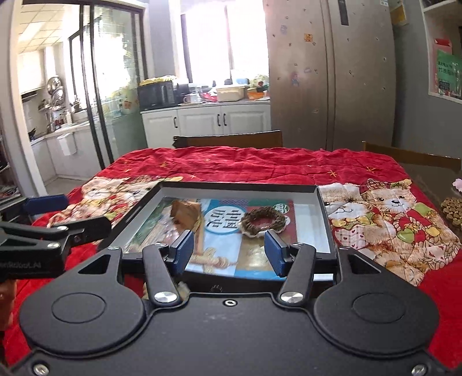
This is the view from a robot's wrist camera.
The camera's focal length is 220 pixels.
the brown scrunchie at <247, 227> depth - 31.5 centimeters.
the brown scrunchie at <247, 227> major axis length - 7.3 centimeters.
